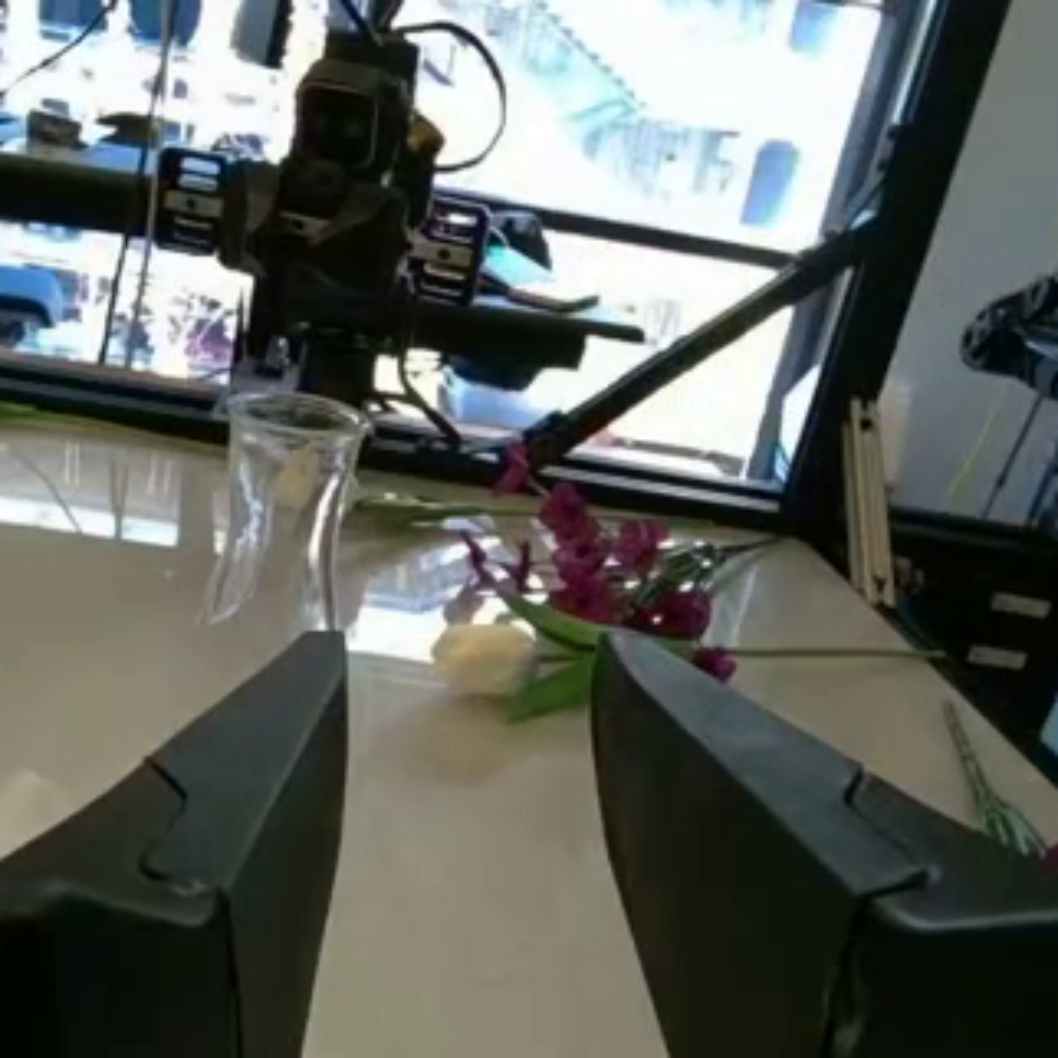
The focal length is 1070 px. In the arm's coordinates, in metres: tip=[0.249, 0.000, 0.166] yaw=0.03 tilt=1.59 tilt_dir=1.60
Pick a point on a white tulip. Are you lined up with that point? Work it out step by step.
White tulip: pixel (484, 658)
Where the gripper would land, going straight down: below the image
Gap right in the image ≈ 0.063 m
Gap up in the image ≈ 0.319 m
Image right, in the arm's axes = (cos(yaw), sin(yaw)) = (cos(0.03), sin(0.03)) = (1.000, 0.030)
Image up, in the arm's axes = (-sin(yaw), cos(yaw)) = (-0.030, 1.000)
Move = gap right · image right + gap up · image up = 0.063 · (1.000, 0.030) + 0.319 · (-0.030, 1.000) = (0.053, 0.321) m
Target = tip + move = (0.249, 0.000) + (0.053, 0.321) = (0.302, 0.321) m
Length of the move = √(0.053² + 0.321²) = 0.325 m
Lined up (within 0.02 m)? 0.325 ≥ 0.02, so no
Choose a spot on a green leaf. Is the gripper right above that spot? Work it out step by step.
Green leaf: pixel (556, 691)
Where the gripper would land, going straight down: below the image
Gap right in the image ≈ 0.098 m
Gap up in the image ≈ 0.321 m
Image right, in the arm's axes = (cos(yaw), sin(yaw)) = (cos(0.03), sin(0.03)) = (1.000, 0.030)
Image up, in the arm's axes = (-sin(yaw), cos(yaw)) = (-0.030, 1.000)
Move = gap right · image right + gap up · image up = 0.098 · (1.000, 0.030) + 0.321 · (-0.030, 1.000) = (0.088, 0.324) m
Target = tip + move = (0.249, 0.000) + (0.088, 0.324) = (0.337, 0.324) m
Length of the move = √(0.088² + 0.324²) = 0.336 m
Lined up (within 0.02 m)? 0.336 ≥ 0.02, so no
